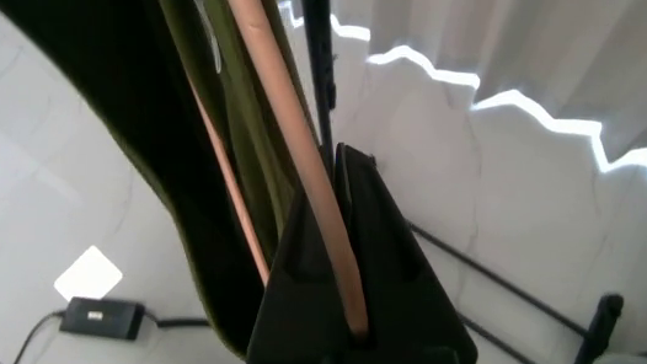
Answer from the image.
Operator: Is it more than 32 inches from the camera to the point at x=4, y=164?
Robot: yes
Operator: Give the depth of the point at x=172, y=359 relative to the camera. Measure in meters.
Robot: Somewhere near 1.020 meters.
